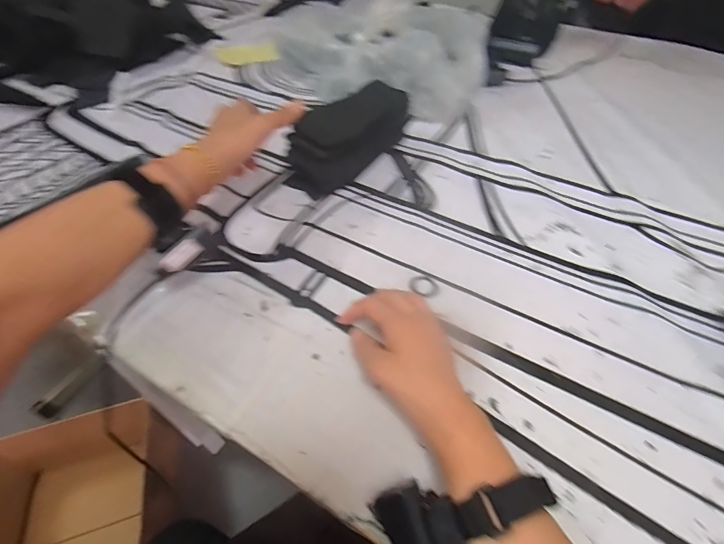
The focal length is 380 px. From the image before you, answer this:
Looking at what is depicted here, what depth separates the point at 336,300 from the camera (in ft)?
1.327

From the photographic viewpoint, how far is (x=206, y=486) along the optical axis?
2.613ft

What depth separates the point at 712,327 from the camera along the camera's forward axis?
1.239 feet

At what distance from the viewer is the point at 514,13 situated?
849 millimetres

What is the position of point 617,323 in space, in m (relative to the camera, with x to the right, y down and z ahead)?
(0.256, 0.052, 0.381)

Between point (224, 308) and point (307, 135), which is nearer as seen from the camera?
point (224, 308)

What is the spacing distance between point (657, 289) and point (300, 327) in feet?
1.256

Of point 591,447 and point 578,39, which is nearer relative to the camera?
point 591,447

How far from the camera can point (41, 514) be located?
90.9 centimetres

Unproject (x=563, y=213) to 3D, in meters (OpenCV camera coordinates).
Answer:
(0.254, -0.073, 0.479)

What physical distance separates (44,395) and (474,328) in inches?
51.16

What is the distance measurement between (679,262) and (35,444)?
1232mm

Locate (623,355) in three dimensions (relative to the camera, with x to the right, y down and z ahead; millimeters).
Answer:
(248, 79, 361)

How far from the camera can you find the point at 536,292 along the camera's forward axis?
0.406m

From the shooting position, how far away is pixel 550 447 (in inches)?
12.14

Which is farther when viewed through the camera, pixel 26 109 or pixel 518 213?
pixel 26 109

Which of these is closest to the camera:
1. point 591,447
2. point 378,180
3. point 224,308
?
point 591,447

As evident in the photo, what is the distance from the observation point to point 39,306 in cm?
29.1

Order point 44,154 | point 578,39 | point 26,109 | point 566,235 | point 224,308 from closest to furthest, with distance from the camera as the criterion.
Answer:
1. point 224,308
2. point 566,235
3. point 44,154
4. point 26,109
5. point 578,39

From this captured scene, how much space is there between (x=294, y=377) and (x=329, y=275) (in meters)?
0.125

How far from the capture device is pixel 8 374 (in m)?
0.266

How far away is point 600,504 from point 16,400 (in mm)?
1422

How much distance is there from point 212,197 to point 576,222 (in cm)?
46.7
